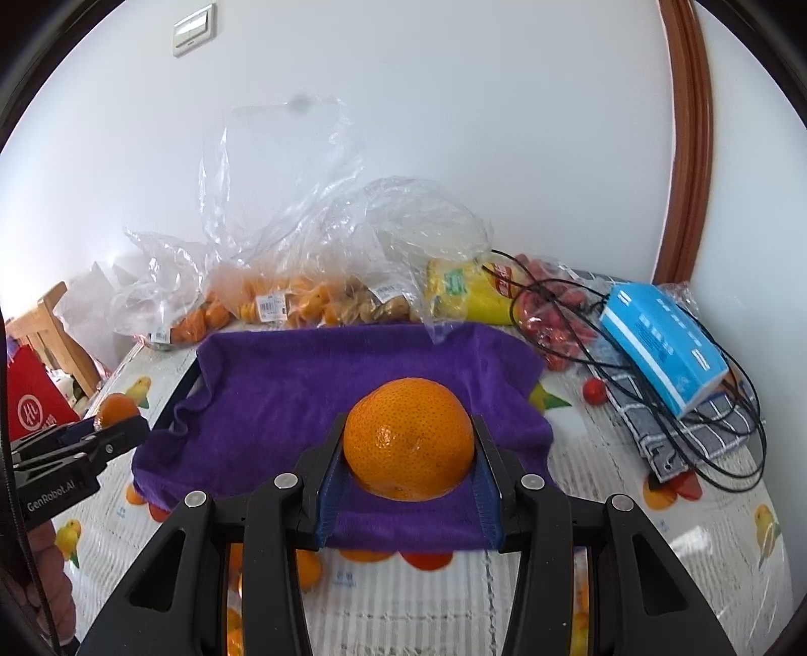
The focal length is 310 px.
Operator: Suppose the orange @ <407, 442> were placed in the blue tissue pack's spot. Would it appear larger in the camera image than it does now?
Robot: No
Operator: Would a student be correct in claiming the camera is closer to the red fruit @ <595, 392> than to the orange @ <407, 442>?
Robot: No
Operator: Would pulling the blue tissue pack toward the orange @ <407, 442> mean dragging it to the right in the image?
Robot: No
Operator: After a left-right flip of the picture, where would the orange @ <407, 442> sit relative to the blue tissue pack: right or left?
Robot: Right
